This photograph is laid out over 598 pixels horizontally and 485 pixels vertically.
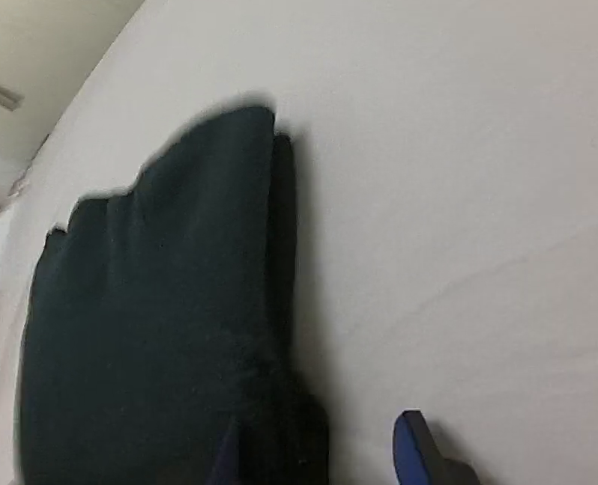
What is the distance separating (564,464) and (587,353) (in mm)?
29

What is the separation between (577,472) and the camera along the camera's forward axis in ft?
0.288

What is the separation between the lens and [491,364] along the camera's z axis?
118mm

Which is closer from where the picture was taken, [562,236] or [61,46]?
[562,236]

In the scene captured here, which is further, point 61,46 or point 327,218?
point 61,46

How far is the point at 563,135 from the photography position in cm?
13.0

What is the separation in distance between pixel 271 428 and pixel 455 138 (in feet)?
0.398

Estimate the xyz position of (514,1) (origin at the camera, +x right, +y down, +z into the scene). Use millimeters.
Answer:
(92, -110, 168)

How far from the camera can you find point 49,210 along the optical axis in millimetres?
771

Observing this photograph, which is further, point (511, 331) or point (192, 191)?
point (192, 191)

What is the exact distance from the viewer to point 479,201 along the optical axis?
0.144 m

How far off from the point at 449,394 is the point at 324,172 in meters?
0.119

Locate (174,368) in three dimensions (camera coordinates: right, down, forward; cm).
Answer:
(-4.7, 4.7, 16.5)

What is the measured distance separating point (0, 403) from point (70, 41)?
6.536ft

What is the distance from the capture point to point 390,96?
19.9 cm

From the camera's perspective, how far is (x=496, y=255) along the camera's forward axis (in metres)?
0.132

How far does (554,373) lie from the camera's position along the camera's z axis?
4.10 inches

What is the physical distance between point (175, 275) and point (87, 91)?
3.813ft

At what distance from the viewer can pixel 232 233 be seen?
0.184 meters

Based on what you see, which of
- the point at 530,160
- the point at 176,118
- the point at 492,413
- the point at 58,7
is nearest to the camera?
the point at 492,413

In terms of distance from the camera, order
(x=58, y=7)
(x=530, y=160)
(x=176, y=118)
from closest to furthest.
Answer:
(x=530, y=160), (x=176, y=118), (x=58, y=7)

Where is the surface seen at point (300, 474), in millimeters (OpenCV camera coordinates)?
(0, 73, 133)
